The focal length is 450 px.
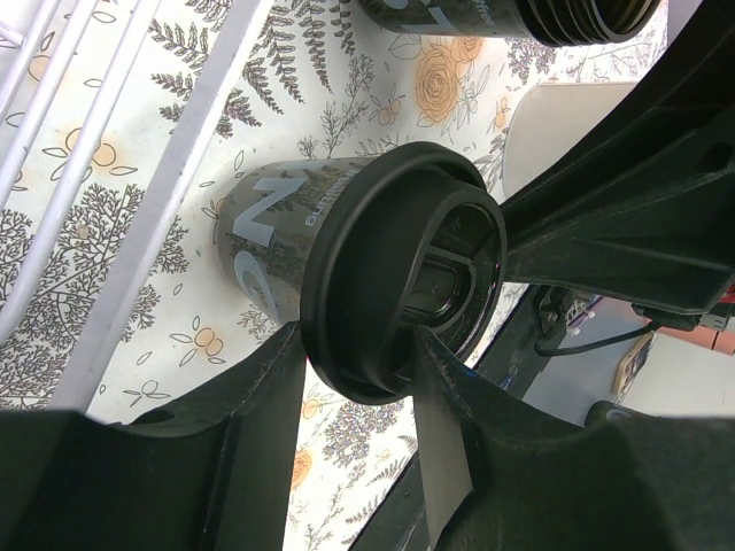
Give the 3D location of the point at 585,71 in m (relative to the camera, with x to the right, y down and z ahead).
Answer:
(0.200, -0.184, 0.394)

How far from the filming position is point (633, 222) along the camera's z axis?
15.1 cm

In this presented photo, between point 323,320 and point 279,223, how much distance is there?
0.044m

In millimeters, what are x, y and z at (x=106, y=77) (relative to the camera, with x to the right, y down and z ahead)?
(-87, -70, 153)

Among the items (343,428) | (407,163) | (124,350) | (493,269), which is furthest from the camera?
(343,428)

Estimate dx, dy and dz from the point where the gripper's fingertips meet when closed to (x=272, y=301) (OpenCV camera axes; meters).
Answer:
(-0.029, -0.010, 0.013)

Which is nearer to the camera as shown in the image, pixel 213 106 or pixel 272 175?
pixel 213 106

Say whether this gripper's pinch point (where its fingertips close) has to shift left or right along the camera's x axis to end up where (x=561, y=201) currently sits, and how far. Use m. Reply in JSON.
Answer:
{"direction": "right", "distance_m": 0.079}

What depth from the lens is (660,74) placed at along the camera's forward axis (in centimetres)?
14.8

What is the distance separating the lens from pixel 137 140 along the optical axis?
16.8 centimetres

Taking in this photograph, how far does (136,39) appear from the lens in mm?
158

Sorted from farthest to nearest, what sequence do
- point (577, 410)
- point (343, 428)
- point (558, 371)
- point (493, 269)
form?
point (577, 410) → point (558, 371) → point (343, 428) → point (493, 269)

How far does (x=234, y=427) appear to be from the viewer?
0.068 m

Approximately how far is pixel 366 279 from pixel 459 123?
20.7 cm

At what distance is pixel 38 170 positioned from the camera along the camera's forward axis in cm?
15.0

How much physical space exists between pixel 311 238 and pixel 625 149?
0.114m

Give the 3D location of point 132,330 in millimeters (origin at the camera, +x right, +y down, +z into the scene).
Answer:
(-94, 21, 187)

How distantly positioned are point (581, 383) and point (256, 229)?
2.082 ft

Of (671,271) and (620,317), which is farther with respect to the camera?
(620,317)

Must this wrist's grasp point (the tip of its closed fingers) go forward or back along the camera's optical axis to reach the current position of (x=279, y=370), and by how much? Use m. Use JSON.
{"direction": "back", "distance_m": 0.047}

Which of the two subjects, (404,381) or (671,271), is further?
(671,271)

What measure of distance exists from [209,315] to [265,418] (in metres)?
0.134

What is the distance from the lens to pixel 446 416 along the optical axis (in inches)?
3.15

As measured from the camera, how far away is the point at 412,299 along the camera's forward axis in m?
0.145

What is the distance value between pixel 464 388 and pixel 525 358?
1.392ft

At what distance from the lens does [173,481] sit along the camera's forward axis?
0.166 feet

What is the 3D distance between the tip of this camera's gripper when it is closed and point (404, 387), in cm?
2.4
